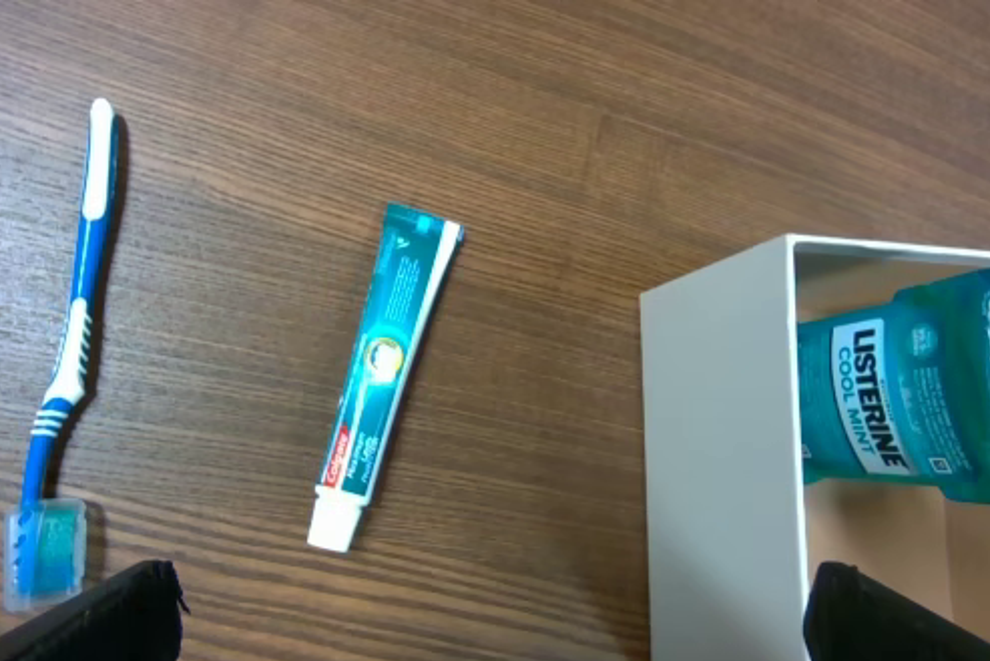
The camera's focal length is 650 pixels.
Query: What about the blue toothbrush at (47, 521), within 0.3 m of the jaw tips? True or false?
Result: true
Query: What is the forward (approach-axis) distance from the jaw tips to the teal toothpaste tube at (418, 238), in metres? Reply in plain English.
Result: Depth-wise, along the approach, the teal toothpaste tube at (418, 238) lies in front of the fingers by 0.201 m.
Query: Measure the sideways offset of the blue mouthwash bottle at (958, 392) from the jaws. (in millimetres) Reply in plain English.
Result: Lining my fingers up with the blue mouthwash bottle at (958, 392) takes a sideways move of 138 mm right.
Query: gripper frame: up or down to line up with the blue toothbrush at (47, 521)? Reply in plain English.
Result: In gripper coordinates, pointing straight at the blue toothbrush at (47, 521) requires the gripper to move down.
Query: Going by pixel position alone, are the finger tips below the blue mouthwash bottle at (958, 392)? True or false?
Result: True.
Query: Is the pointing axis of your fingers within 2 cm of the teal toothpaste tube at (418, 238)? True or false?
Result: false
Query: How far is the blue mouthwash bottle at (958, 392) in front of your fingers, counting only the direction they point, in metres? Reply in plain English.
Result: In the pointing direction, the distance still to close between the jaws and the blue mouthwash bottle at (958, 392) is 0.099 m.
